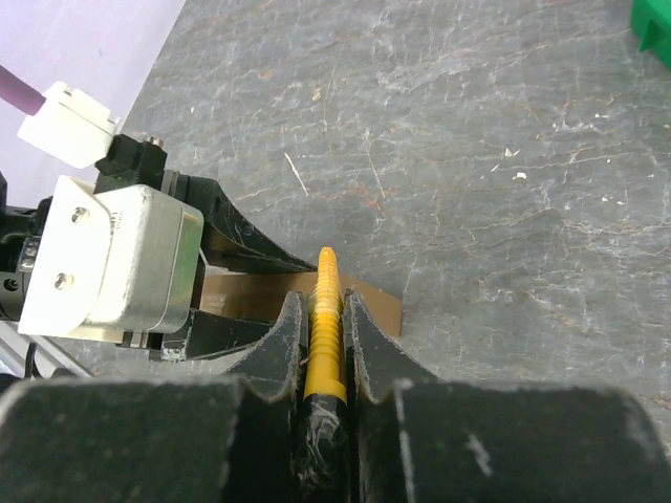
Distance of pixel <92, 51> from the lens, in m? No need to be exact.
Pixel <92, 51> sits about 0.65 m away.
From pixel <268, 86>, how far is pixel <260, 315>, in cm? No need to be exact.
Just about 37 cm.
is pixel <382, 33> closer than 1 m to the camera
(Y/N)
Y
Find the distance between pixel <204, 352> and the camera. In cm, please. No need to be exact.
Maybe 18 cm.
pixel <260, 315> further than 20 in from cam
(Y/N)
N
